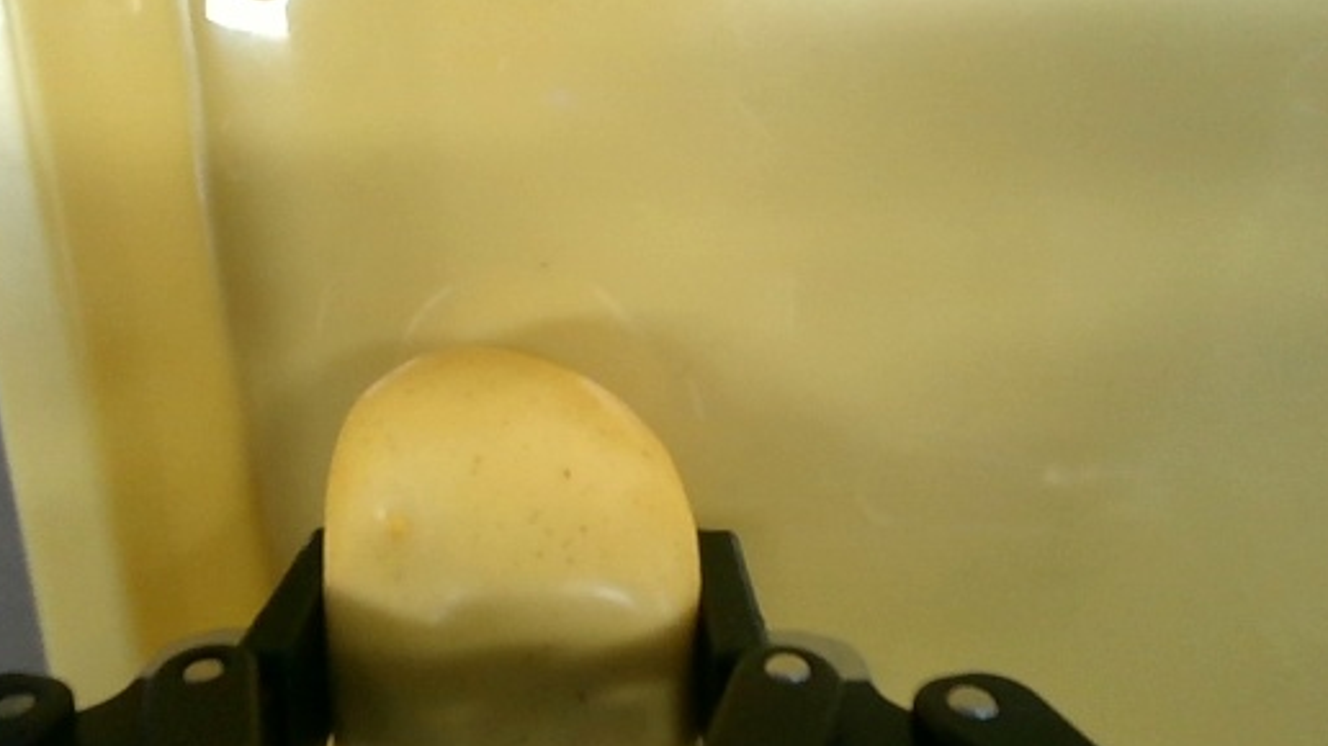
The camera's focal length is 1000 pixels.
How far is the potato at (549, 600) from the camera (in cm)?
13.9
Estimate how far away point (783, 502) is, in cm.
17.5
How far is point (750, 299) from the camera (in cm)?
16.9
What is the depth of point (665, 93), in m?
0.162
